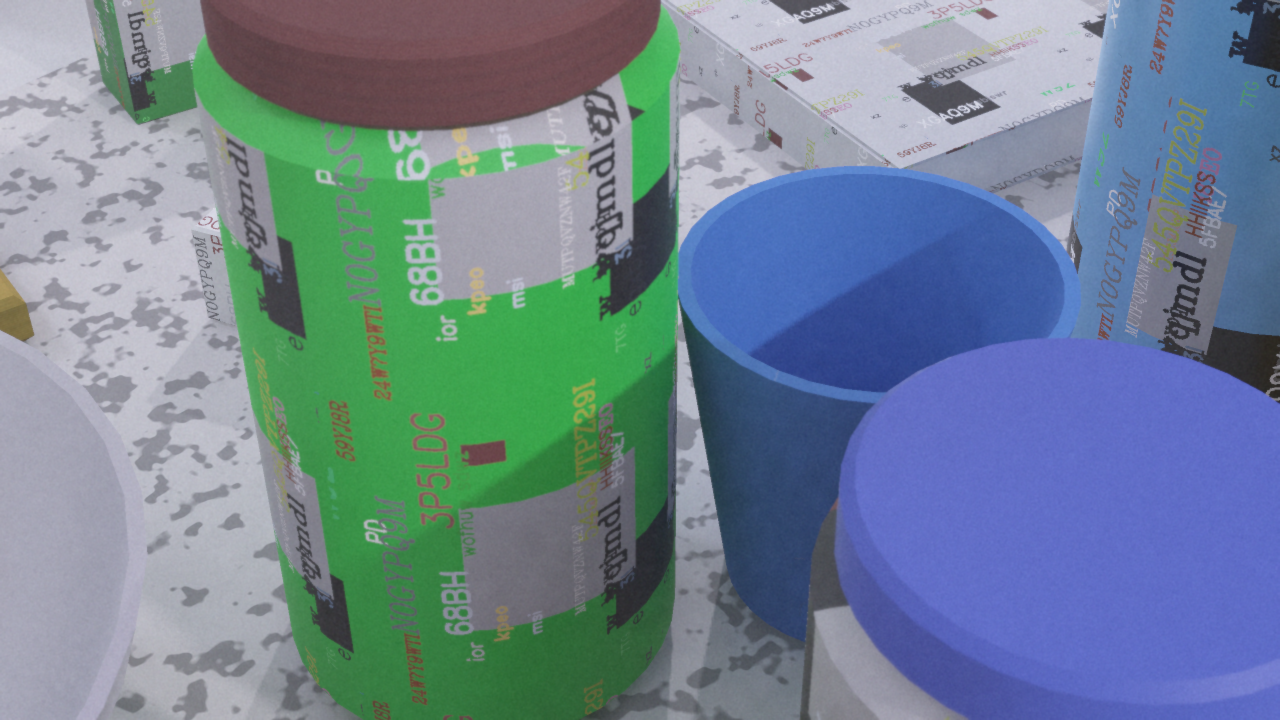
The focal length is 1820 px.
[INFO] depth of the cup @ (843, 320) (millimetres): 388
[INFO] depth to the spot at (753, 498) (millimetres): 349
[INFO] the spot at (1095, 512) depth estimate (millimetres): 247
[INFO] 3D distance between the cup @ (843, 320) and the spot at (359, 541) (millimetres): 123
